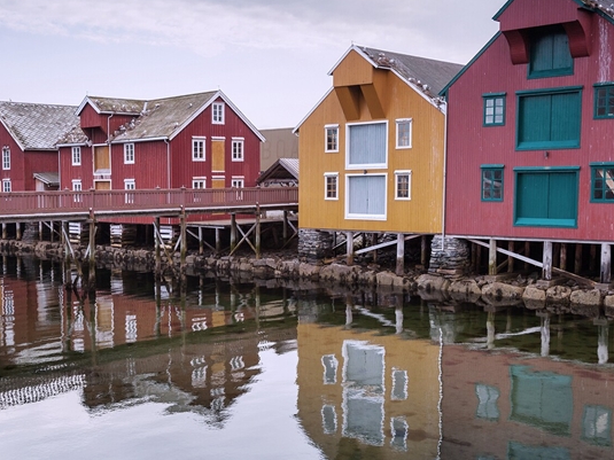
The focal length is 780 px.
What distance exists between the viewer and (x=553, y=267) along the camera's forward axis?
2722 centimetres

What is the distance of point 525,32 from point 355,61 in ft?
21.0

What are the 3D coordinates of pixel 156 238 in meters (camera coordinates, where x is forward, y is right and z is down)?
(34.26, -6.63, 0.36)

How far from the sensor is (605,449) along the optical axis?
1292 centimetres

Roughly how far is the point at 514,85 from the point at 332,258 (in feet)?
35.0

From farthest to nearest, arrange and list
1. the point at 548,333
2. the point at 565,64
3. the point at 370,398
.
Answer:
the point at 565,64, the point at 548,333, the point at 370,398

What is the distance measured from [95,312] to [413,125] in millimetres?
13358

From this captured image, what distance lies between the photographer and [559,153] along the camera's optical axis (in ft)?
84.9

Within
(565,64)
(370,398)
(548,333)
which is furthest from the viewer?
(565,64)

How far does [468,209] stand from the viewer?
2821 cm

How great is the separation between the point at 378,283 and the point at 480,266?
3.82 metres

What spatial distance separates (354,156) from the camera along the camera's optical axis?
31.2 meters

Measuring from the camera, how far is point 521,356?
758 inches

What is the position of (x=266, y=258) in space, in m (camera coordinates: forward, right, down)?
(34.56, -1.78, 1.27)

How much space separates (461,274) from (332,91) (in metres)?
8.94

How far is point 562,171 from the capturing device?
2593cm

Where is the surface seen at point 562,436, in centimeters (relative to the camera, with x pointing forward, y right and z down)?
(1354, 430, 348)

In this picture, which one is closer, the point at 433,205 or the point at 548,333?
the point at 548,333

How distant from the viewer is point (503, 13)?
2564 cm

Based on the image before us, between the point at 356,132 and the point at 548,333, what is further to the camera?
the point at 356,132

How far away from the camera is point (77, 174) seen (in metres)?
43.0

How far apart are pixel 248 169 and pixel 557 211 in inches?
735

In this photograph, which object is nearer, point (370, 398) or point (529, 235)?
point (370, 398)
